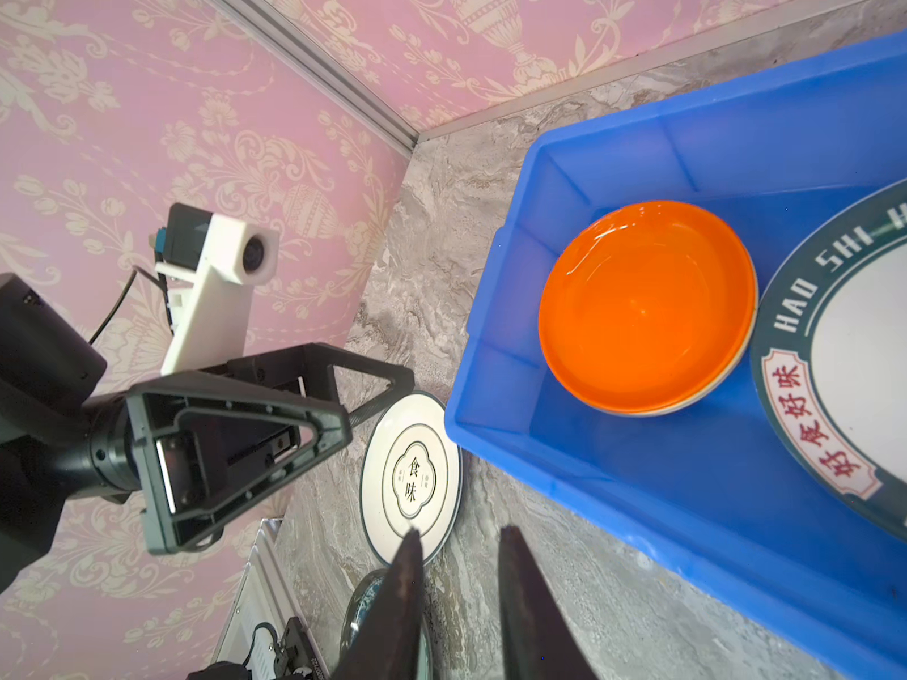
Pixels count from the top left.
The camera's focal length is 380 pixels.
In a horizontally flipped, selfie-style version of this photo, is the orange plate near column 651, row 293 on the right or left?

left

If a curtain were drawn across the photo starting from the right edge, would the orange plate near column 651, row 293 be hidden before the centre is?

yes

